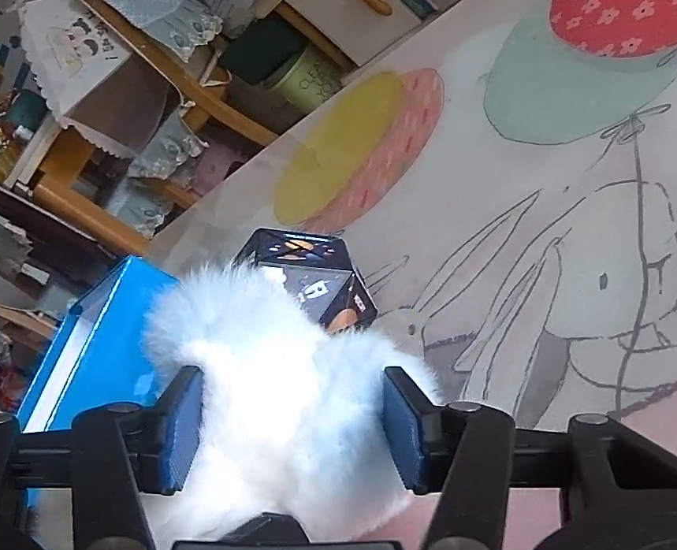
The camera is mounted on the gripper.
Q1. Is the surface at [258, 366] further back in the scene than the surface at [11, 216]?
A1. No

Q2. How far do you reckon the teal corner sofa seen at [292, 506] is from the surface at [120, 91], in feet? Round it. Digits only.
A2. Not visible

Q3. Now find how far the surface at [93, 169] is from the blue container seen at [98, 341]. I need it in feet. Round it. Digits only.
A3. 6

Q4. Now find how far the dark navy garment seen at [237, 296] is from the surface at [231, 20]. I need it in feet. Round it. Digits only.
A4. Can't see any dark navy garment

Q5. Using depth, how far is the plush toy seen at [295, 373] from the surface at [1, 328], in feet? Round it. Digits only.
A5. 7

